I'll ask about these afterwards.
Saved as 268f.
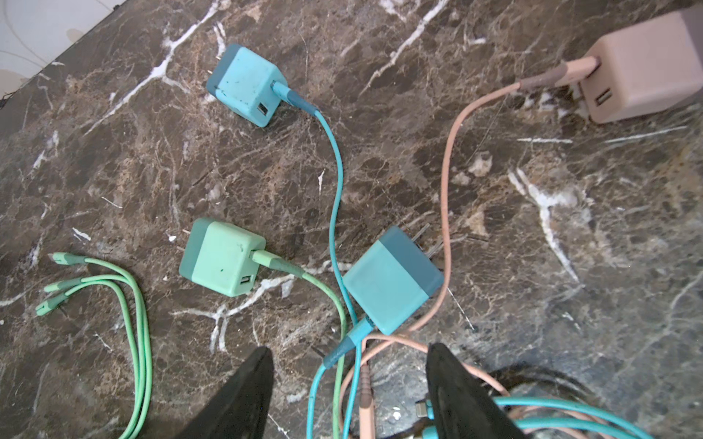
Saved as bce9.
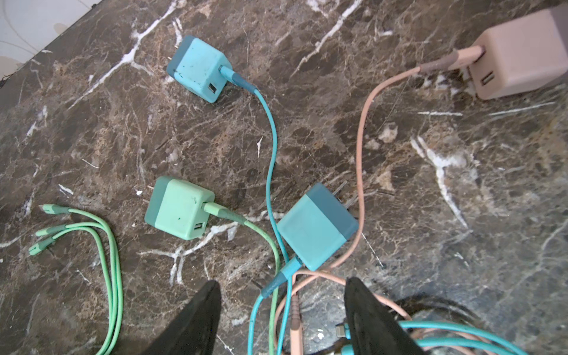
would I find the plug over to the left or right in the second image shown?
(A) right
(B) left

B

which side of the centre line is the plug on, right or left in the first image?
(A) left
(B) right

A

